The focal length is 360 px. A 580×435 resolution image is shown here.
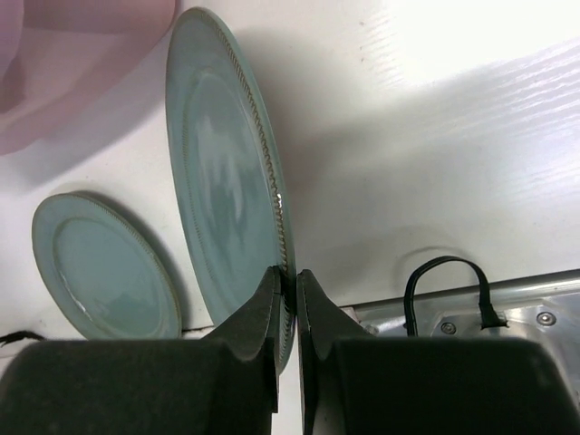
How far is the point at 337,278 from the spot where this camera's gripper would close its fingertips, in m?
0.144

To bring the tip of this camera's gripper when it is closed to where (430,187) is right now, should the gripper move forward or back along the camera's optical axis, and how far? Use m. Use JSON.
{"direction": "forward", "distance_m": 0.081}

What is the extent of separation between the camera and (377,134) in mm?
230

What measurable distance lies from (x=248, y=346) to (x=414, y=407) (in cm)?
4.6

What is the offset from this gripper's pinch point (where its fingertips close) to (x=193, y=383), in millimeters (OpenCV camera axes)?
(-8, -4, -111)

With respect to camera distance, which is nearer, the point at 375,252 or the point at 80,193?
the point at 375,252

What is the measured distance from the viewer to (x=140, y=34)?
241 millimetres

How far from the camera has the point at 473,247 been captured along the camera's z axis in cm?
23.5

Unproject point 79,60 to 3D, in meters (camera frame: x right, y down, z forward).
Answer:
(-0.139, -0.103, 0.225)

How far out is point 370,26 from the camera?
0.678 feet

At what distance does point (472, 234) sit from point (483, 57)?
10.6 centimetres

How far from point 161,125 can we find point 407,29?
0.658ft

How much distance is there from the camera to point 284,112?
0.248 metres

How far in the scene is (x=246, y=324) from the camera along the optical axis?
0.086 m

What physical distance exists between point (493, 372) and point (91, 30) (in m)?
0.245

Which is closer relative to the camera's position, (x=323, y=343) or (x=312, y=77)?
(x=323, y=343)

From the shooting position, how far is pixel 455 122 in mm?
209

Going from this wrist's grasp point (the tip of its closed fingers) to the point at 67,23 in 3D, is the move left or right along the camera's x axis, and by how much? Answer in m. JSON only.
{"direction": "left", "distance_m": 0.113}

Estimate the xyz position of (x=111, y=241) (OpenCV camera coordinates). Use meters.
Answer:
(-0.194, 0.021, 0.372)

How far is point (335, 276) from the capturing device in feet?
0.940

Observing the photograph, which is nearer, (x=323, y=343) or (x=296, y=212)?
(x=323, y=343)

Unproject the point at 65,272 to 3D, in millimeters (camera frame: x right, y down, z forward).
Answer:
(-283, 62, 432)

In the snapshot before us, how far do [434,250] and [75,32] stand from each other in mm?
252

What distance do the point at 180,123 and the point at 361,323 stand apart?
8.19 inches

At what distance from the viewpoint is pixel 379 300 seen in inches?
11.00

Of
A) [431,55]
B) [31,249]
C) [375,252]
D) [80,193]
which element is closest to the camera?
[431,55]

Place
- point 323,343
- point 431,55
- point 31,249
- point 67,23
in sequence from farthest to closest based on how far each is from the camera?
1. point 31,249
2. point 431,55
3. point 67,23
4. point 323,343
